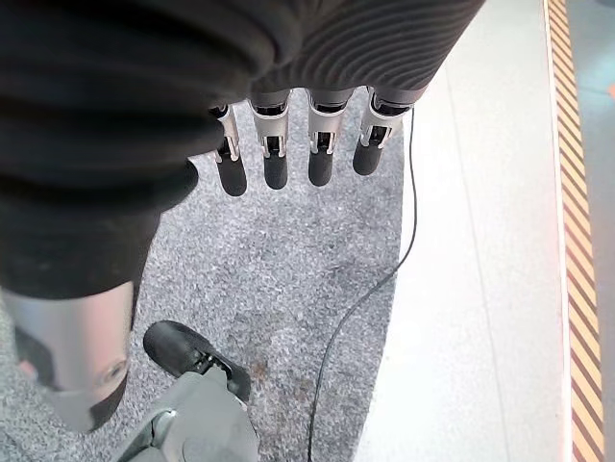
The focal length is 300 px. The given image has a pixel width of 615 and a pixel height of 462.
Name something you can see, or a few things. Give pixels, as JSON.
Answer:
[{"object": "grey carpet", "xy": [288, 289]}]

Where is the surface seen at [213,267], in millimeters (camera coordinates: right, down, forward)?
(-157, 37, 581)

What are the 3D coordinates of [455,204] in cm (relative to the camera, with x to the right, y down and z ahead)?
(39.4, -10.7, 74.8)

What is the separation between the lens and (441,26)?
72mm

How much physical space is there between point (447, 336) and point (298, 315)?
1.029 ft

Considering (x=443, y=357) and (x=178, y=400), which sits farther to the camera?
(x=443, y=357)

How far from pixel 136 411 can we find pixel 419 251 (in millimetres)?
621

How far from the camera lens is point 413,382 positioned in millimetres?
579

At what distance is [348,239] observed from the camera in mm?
653

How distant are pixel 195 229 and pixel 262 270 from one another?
157 mm

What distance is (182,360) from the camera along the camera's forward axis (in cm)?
47.9

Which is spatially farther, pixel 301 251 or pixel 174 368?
pixel 301 251

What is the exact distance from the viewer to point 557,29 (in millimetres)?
1076

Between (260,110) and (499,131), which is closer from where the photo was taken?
(260,110)

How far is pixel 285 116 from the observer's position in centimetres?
14.5

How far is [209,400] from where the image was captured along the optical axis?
0.280 meters

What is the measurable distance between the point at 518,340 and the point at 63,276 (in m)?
0.816

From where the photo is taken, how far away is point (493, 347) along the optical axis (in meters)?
0.635
